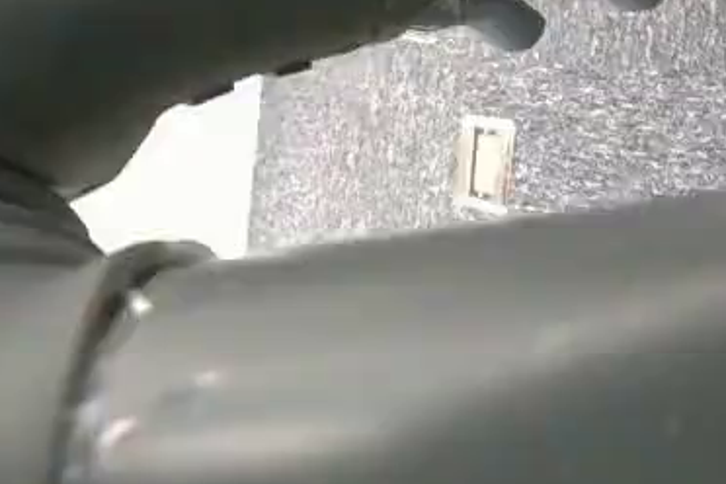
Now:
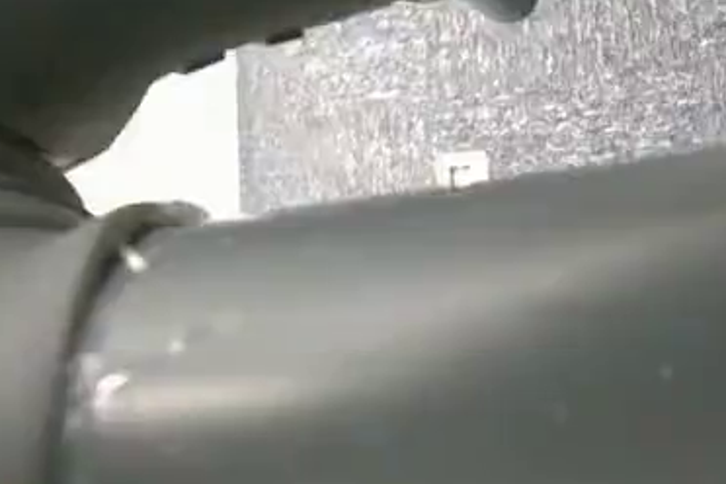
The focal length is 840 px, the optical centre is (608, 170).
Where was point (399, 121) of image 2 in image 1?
[427, 74]
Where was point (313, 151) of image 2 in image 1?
[334, 84]
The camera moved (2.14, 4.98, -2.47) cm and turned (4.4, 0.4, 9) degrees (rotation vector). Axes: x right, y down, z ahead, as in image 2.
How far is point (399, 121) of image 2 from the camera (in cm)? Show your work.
Match in image 1: (427, 74)
Lens distortion: small
Corrected for the turn = (427, 74) rotated by (-4.4, -0.4, -9) degrees = (414, 168)
Shift in y = 168 − 121 = 47 px
Pixels from centre = 168 − 170 = -2 px
Depth = (focal length × move down − pixels from centre × move ahead) / shift = (840 × 4.98 − (-2) × (-2.47)) / 47 = (4183.2 − 4.94) / 47 = 4178.26 / 47 = 88.9 cm
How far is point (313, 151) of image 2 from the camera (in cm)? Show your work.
Match in image 1: (334, 84)
Lens distortion: small
Corrected for the turn = (334, 84) rotated by (-4.4, -0.4, -9) degrees = (323, 193)
Shift in y = 193 − 151 = 42 px
Pixels from centre = 193 − 170 = 23 px
Depth = (focal length × move down − pixels from centre × move ahead) / shift = (840 × 4.98 − 23 × (-2.47)) / 42 = (4183.2 − (-56.81)) / 42 = 4240.01 / 42 = 101.0 cm
